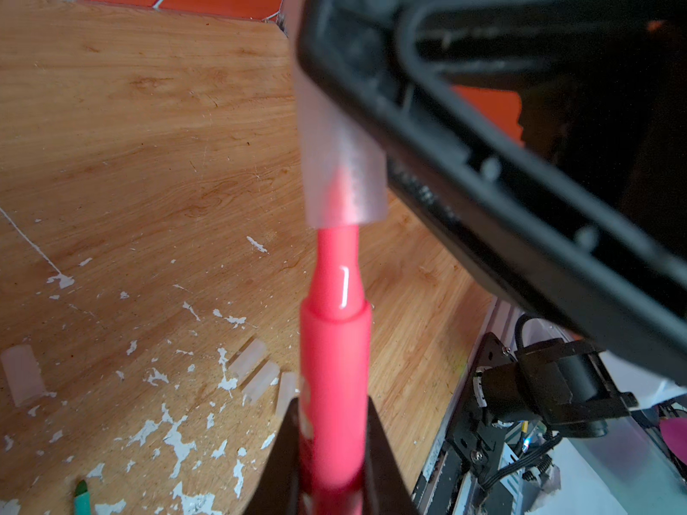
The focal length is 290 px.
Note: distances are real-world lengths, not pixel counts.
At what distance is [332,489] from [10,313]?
284 mm

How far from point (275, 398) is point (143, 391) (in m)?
0.110

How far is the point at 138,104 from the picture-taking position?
1.122 ft

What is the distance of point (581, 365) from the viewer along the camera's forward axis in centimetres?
30.7

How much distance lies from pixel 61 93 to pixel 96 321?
0.844 feet

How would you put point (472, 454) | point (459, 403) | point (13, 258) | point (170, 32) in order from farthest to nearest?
1. point (170, 32)
2. point (459, 403)
3. point (472, 454)
4. point (13, 258)

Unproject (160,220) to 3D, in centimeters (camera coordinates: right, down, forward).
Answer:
(-19.4, -3.7, 29.3)

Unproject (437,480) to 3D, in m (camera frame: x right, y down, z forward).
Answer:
(0.101, 0.226, 0.331)

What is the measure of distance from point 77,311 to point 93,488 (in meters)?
0.120

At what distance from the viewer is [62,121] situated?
284mm

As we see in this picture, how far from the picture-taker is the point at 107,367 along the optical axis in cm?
21.9

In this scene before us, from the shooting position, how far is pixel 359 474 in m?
0.066

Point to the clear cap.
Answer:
(340,178)

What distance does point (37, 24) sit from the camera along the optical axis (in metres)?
0.319

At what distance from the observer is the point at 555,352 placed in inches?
12.67

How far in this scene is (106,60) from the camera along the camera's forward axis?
1.139 ft

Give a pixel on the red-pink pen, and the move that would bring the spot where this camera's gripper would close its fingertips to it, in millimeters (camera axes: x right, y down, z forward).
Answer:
(334,356), offset (5, -30, -40)

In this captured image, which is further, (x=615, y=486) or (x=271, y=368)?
(x=615, y=486)

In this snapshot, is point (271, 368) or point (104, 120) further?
point (104, 120)
